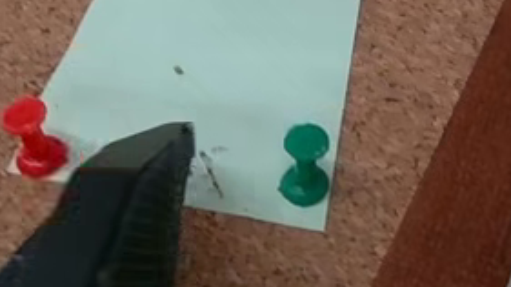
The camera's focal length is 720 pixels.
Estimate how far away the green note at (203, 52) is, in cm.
13.1
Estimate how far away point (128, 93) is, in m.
0.122
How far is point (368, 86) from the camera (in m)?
0.129
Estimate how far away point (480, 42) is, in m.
0.140
